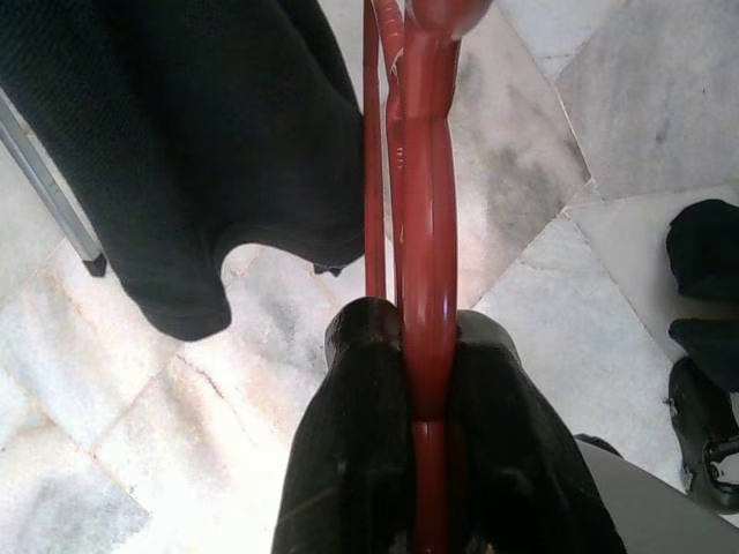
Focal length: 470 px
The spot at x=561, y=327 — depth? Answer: In camera coordinates, the spot at x=561, y=327 has a depth of 64 cm.
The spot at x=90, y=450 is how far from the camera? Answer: The spot at x=90, y=450 sits 69 cm from the camera.
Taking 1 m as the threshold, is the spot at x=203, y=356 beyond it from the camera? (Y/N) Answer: N
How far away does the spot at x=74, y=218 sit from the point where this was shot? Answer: Looking through the camera, the spot at x=74, y=218 is about 66 cm away.
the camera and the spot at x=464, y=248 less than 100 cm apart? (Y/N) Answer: Y
